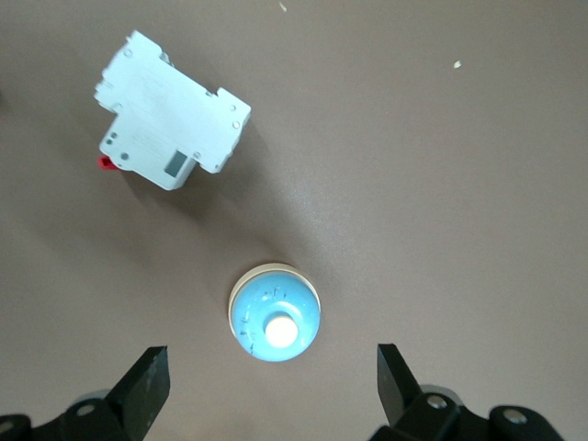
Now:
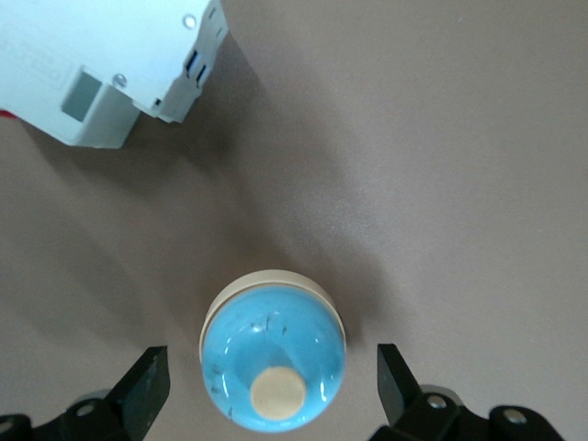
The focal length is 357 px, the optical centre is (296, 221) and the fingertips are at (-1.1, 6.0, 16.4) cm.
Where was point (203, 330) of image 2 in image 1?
[232, 299]
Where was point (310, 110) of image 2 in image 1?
[297, 164]
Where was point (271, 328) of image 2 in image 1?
[277, 294]
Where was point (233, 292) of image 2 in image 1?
[252, 276]
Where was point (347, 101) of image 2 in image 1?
[320, 159]
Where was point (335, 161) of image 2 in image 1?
[313, 195]
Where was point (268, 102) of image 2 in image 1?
[273, 160]
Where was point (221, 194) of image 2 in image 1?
[243, 215]
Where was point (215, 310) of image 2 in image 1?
[240, 286]
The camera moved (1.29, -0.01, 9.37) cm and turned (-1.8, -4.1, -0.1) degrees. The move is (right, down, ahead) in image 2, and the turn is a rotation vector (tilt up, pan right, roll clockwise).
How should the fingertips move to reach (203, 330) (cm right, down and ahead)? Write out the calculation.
In image 1: (232, 299)
Lens distortion: small
Without the rotation = (232, 299) rotated by (1.8, 4.1, 0.1) degrees = (258, 287)
Shift in x = 258 - 203 = 55 px
Pixels from centre = 258 - 296 = -38 px
Depth = (focal length * move right - pixels from centre * move ahead) / shift = (357 * 1.29 - (-38) * 9.37) / 55 = (460.53 - (-356.06)) / 55 = 816.59 / 55 = 14.8 cm
Right of the camera = (x - centre x) * depth / focal length = (203 - 296) * 14.8 / 357 = -3.9 cm
Down from the camera = (y - centre y) * depth / focal length = (330 - 221) * 14.8 / 357 = 4.5 cm
From the fingertips = (right, down, depth) - fingertips = (-3.9, 4.5, 14.8) - (-1.1, 6.0, 16.4) = (-2.8, -1.5, -1.6) cm
Between the fingers? maybe
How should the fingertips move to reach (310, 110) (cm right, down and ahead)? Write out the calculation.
In image 1: (297, 164)
Lens distortion: small
Without the rotation = (297, 164) rotated by (1.8, 4.1, 0.1) degrees = (323, 152)
Shift in y = 152 - 110 = 42 px
Pixels from centre = 152 - 221 = -69 px
Depth = (focal length * move down - pixels from centre * move ahead) / shift = (357 * (-0.01) - (-69) * 9.37) / 42 = (-3.57 - (-646.53)) / 42 = 642.96 / 42 = 15.3 cm
Right of the camera = (x - centre x) * depth / focal length = (310 - 296) * 15.3 / 357 = 0.6 cm
Down from the camera = (y - centre y) * depth / focal length = (110 - 221) * 15.3 / 357 = -4.8 cm
From the fingertips = (right, down, depth) - fingertips = (0.6, -4.8, 15.3) - (-1.1, 6.0, 16.4) = (1.7, -10.8, -1.1) cm
Between the fingers? no
